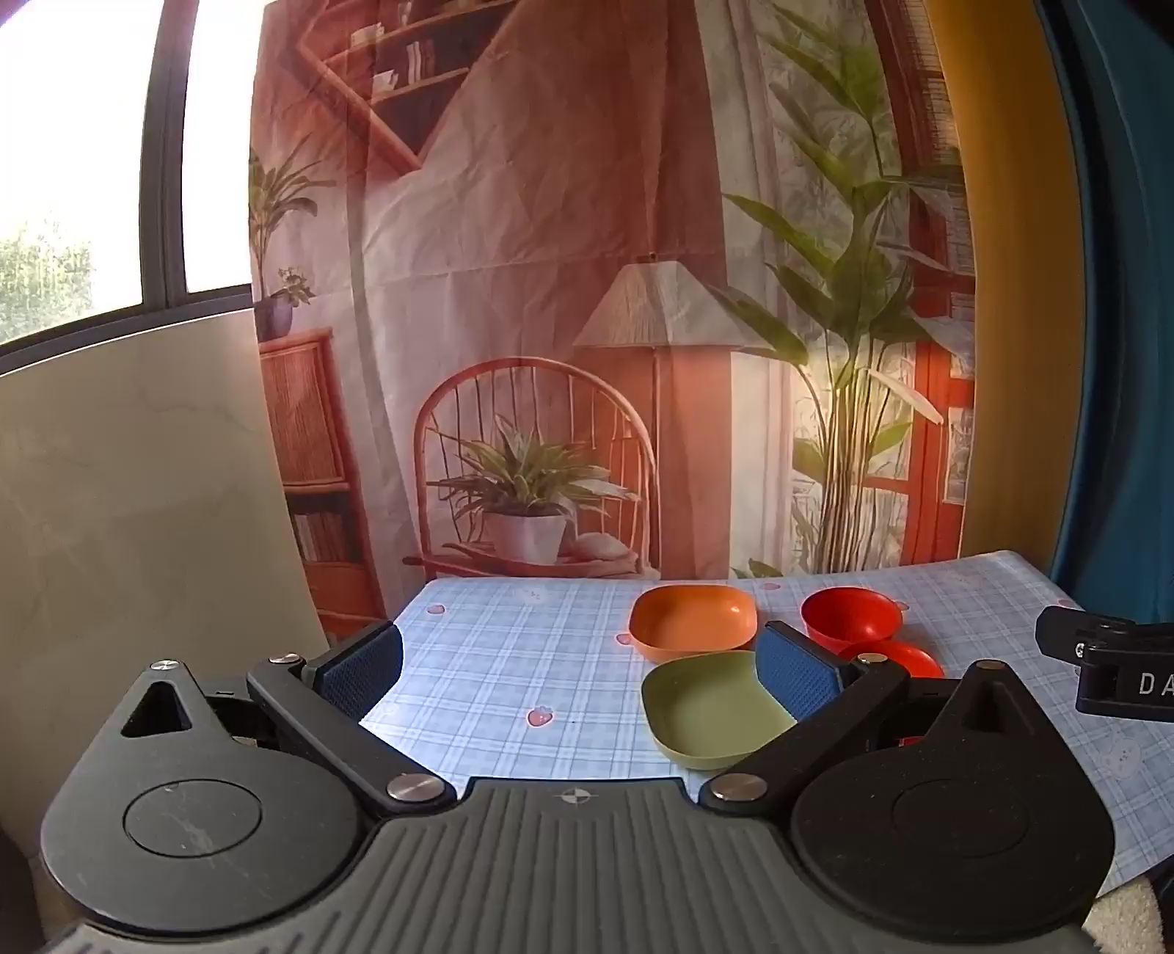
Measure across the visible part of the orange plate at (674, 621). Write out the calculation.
True size ~ 14.5 cm
Edges: (629, 630), (755, 607)
Apparent size = sqrt((755 - 629)**2 + (630 - 607)**2) = 128 px
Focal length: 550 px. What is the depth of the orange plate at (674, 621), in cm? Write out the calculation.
Depth = focal length * true size / apparent size = 550 * 14.5 / 128 = 62.3 cm
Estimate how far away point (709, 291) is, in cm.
68.1
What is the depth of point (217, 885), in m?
0.036
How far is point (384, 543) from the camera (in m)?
0.935
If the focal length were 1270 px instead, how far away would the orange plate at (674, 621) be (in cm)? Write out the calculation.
Depth = focal length * true size / apparent size = 1270 * 14.5 / 128 = 143.9 cm
